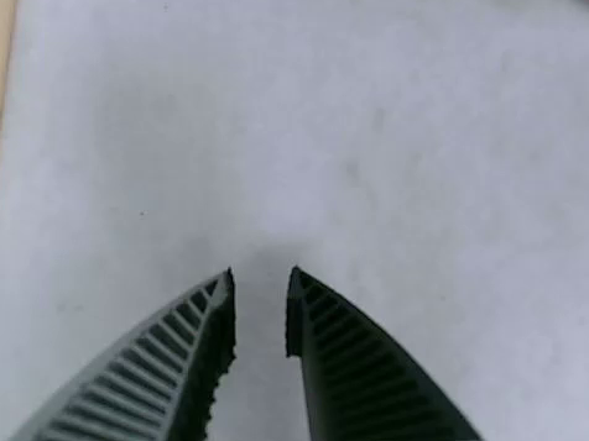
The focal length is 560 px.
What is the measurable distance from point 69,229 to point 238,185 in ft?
0.20

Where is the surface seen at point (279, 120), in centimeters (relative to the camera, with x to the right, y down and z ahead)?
(-0.4, -2.6, 14.3)

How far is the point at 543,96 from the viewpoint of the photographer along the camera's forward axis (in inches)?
4.72

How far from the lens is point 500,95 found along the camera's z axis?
0.12 m

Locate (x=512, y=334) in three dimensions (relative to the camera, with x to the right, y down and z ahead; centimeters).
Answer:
(4.7, 2.4, 12.5)

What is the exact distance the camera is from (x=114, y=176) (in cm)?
16.4

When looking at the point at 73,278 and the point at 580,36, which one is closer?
the point at 580,36

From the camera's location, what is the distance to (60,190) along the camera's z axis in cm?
17.2

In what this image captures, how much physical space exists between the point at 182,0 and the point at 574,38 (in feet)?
0.33

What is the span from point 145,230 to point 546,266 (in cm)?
10.4

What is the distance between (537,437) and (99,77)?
0.15 metres

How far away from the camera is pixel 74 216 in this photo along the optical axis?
0.17 metres

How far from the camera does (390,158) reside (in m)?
0.13

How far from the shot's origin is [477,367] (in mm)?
126

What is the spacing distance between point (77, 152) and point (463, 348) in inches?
4.84

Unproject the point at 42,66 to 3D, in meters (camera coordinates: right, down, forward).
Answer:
(-0.080, -0.049, 0.173)

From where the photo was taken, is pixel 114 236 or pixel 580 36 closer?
pixel 580 36

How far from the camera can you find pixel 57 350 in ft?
0.57

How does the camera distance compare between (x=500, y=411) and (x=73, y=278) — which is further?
(x=73, y=278)

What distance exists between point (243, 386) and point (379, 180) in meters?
0.07

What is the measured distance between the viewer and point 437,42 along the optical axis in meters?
0.13
